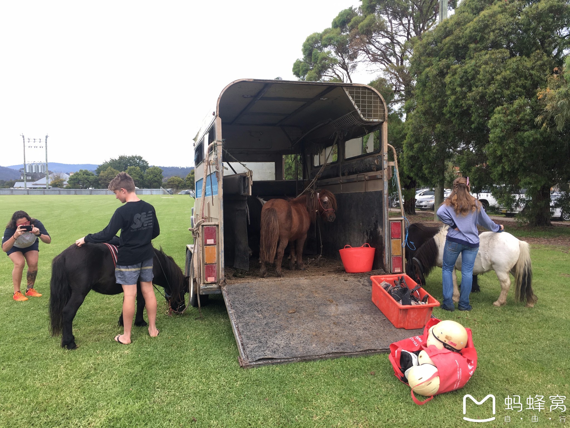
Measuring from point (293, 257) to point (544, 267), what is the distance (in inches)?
205

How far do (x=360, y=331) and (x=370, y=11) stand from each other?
18128mm

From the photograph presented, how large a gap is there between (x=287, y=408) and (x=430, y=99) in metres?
12.1

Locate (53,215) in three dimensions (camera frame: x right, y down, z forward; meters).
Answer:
(-13.02, 0.09, 20.56)

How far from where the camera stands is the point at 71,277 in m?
3.69

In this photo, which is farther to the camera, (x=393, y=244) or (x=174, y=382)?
(x=393, y=244)

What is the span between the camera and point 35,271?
5.55 meters

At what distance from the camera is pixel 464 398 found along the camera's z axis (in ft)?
8.66

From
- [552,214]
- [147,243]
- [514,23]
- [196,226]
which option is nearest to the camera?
[147,243]

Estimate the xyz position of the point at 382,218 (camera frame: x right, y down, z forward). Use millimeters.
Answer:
(1324, 55, 4957)

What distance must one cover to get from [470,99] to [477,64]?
1027mm

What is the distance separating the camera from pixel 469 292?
467cm

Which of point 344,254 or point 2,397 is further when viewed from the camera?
point 344,254

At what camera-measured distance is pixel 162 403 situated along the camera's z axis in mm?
2682

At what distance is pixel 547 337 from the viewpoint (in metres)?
3.81

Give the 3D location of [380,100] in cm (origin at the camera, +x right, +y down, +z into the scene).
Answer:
(128, -151, 488)

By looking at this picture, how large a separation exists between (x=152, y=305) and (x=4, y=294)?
3.49 metres

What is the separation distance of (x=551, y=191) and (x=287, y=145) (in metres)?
10.6

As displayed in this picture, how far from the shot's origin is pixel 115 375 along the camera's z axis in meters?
3.09

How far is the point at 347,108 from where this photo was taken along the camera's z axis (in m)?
5.50

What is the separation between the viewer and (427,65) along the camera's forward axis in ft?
40.7

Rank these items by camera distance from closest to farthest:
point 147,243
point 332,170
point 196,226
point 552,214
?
point 147,243
point 196,226
point 332,170
point 552,214

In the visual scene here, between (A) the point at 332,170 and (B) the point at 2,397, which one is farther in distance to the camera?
(A) the point at 332,170
